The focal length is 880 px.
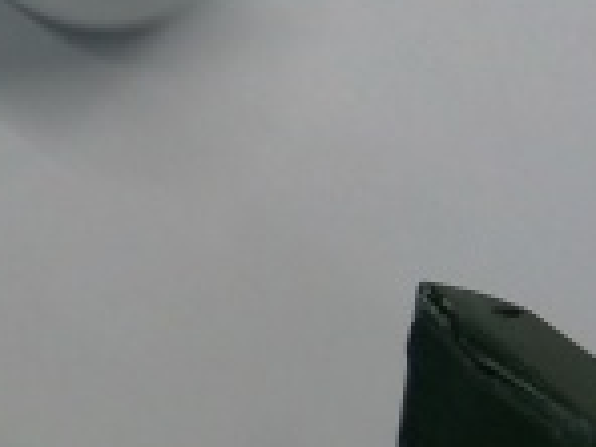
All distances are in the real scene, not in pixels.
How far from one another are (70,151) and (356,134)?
0.07 metres

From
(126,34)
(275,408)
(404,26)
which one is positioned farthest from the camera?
(404,26)

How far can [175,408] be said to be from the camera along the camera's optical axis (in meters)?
0.18

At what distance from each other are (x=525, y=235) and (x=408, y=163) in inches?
1.31

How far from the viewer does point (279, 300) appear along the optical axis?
8.17 inches

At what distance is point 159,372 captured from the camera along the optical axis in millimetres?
189

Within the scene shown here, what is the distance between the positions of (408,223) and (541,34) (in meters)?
0.09

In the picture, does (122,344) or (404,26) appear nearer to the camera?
(122,344)

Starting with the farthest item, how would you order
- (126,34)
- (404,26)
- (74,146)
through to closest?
(404,26)
(126,34)
(74,146)

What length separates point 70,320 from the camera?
191 mm

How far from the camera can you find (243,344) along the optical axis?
0.20 metres

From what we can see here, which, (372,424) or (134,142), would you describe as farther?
(134,142)

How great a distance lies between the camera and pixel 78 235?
0.671 ft

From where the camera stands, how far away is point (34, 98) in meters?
0.23

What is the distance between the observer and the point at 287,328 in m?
0.20

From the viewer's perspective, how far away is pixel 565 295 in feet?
0.74

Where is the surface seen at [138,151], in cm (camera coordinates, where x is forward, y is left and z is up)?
(22.4, 4.1, 1.9)

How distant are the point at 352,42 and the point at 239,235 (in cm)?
7.7

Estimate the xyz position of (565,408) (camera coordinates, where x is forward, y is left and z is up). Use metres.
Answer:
(0.081, -0.022, -0.016)

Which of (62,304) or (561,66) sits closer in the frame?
(62,304)

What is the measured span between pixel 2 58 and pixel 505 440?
0.19 m

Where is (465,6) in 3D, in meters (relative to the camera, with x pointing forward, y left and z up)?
(0.281, -0.046, 0.063)
